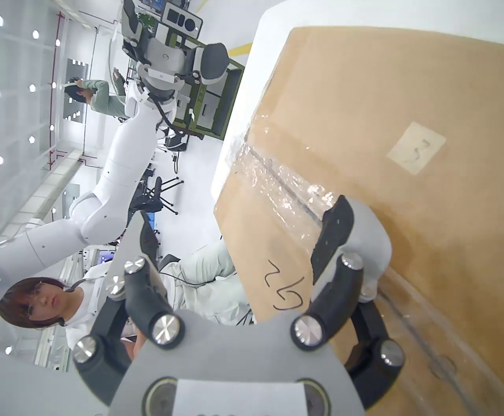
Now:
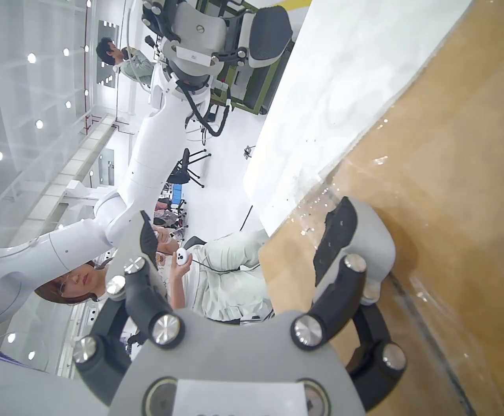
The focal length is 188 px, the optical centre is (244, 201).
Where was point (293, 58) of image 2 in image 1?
[242, 87]
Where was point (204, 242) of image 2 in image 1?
[179, 259]
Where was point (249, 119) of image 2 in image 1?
[218, 145]
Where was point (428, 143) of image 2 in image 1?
[277, 102]
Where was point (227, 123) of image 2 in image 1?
[198, 151]
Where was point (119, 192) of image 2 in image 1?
[94, 192]
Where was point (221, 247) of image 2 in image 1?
[195, 260]
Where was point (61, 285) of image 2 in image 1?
[29, 307]
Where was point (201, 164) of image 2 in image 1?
[174, 192]
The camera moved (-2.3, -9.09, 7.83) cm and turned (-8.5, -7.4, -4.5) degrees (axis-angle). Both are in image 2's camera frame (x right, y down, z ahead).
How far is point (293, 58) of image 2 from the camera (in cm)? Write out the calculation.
Same point in image 1: (242, 87)
Lens distortion: too large to triangulate
Depth by eye ≈ 41.9 cm
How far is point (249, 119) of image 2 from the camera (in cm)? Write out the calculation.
Same point in image 1: (218, 145)
Lens distortion: small
With the camera's turn undone = (218, 145) rotated by (8.5, 7.4, 4.5) degrees = (247, 113)
Shift in y = 113 - 119 = -6 px, too small to triangulate
Depth by eye ≈ 198.2 cm
